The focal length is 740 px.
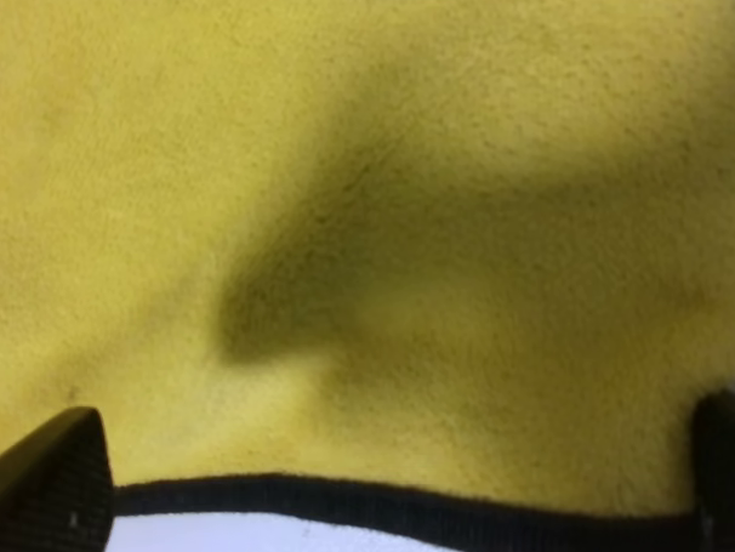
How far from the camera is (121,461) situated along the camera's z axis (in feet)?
0.48

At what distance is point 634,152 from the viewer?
116 mm

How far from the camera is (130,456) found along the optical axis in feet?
0.48

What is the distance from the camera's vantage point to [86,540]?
10.7cm
